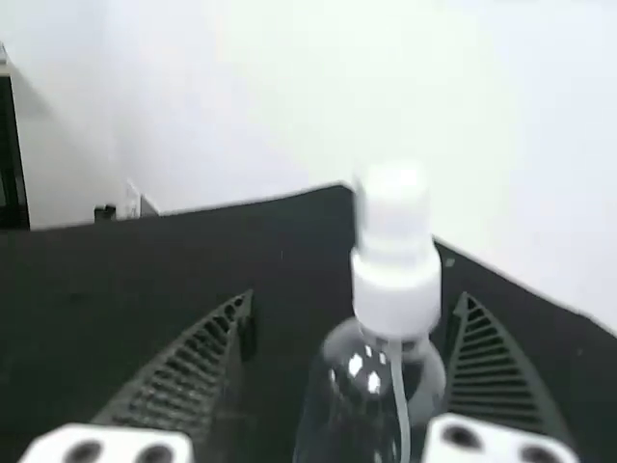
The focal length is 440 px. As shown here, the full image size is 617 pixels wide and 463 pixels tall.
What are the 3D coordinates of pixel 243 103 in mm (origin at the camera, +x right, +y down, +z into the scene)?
(-98, -200, 719)

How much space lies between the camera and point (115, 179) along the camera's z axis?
137.0cm

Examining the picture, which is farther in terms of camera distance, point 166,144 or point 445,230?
point 166,144

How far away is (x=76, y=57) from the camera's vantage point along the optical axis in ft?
4.13

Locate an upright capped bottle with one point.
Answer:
[371, 387]

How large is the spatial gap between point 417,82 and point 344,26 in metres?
0.12

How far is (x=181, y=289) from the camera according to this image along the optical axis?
30.2 centimetres

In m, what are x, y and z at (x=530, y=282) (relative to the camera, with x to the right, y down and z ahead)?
(0.208, 0.052, 0.401)

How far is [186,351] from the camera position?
0.10 meters

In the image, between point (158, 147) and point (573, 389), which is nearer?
point (573, 389)

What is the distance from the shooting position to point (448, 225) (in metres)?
0.46

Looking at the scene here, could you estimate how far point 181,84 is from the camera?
0.87 m

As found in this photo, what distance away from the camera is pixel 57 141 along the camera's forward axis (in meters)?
1.40

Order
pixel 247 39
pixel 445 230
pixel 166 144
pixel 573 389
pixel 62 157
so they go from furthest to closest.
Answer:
pixel 62 157 > pixel 166 144 > pixel 247 39 > pixel 445 230 > pixel 573 389

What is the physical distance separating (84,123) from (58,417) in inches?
52.93

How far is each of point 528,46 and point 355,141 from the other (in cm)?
22.1

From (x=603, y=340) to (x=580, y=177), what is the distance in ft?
0.42

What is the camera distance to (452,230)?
0.46 meters
